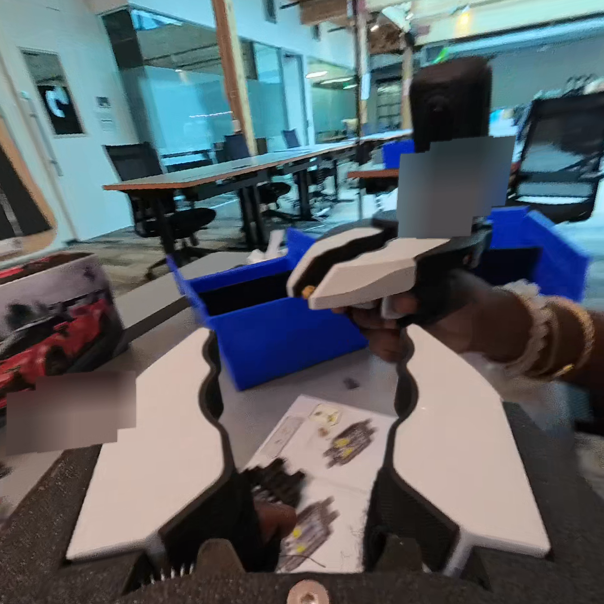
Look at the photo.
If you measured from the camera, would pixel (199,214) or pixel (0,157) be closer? pixel (0,157)
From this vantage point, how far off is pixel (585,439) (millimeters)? 1134
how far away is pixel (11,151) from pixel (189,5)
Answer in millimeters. 6268
